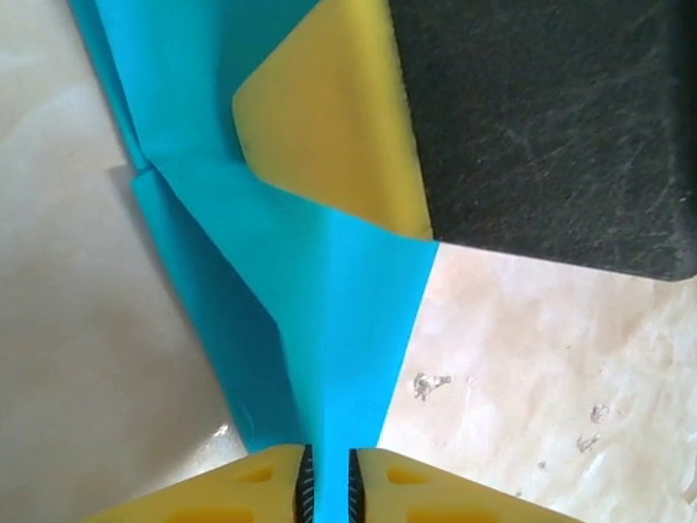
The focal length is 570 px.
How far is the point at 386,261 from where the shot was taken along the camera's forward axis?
12.1cm

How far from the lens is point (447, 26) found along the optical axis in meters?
0.065

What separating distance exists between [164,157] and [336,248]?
0.121ft

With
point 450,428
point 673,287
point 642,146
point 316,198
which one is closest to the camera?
point 642,146

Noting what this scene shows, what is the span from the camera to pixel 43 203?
0.085 metres

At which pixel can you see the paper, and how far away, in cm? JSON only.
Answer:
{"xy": [236, 90], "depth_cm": 10.1}

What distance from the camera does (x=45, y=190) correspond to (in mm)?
85

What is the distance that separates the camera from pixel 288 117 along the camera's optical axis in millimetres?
85

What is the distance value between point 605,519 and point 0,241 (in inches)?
8.04

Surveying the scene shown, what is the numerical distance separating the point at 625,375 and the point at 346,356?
125 millimetres

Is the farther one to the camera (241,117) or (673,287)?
(673,287)

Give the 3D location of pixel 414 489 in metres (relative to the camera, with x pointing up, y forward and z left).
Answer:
(-0.030, 0.073, -0.008)

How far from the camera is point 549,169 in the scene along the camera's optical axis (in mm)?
69

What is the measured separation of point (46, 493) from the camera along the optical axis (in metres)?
0.089

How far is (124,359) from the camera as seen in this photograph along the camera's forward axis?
0.095 metres

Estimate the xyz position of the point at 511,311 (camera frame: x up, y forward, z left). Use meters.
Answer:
(-0.014, 0.156, -0.044)

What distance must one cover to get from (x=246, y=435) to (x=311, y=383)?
0.053 feet
